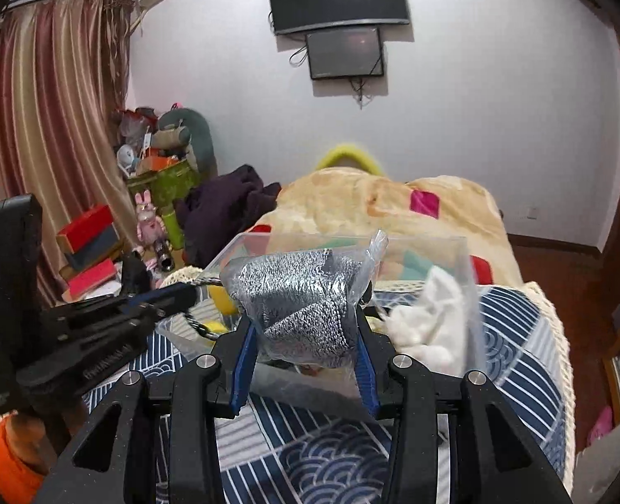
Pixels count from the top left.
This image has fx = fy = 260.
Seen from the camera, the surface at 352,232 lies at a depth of 605 millimetres.
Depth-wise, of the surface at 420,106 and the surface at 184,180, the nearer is the surface at 420,106.
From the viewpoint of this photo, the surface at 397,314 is 177 millimetres away.
